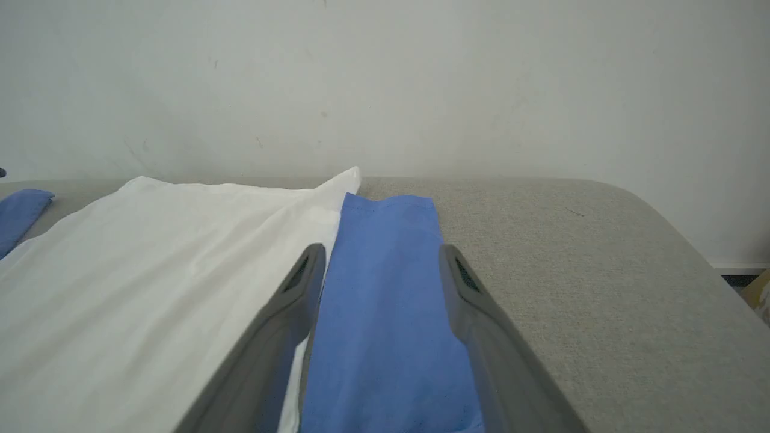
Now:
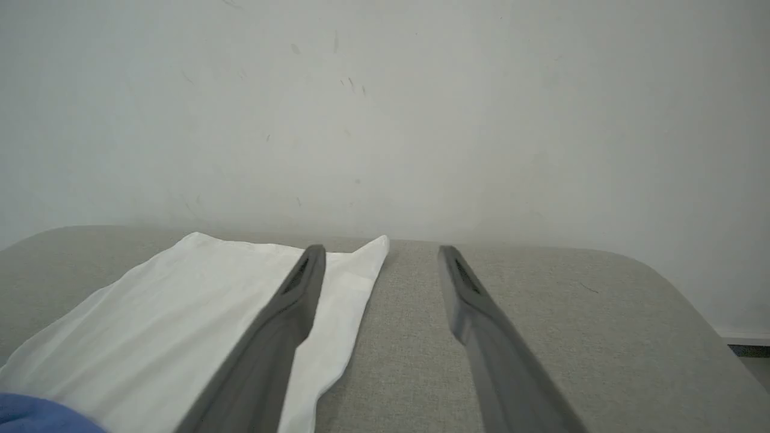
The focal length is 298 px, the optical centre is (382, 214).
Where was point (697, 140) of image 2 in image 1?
[686, 58]
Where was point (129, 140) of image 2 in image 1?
[55, 78]
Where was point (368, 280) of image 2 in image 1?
[339, 213]
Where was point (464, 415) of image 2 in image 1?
[448, 340]
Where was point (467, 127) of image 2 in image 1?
[445, 45]
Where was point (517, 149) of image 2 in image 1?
[499, 71]
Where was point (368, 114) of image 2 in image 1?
[331, 30]
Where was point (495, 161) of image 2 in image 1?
[476, 86]
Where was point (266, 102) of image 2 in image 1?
[210, 19]
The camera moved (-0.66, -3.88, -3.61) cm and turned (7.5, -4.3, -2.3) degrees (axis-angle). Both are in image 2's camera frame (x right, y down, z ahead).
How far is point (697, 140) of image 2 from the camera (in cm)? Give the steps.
Same point in image 1: (686, 58)
Lens distortion: too large to triangulate
Depth by eye: about 40.9 cm
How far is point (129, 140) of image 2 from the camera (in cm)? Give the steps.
Same point in image 1: (55, 78)
Lens distortion: too large to triangulate
Depth by eye: about 57.9 cm
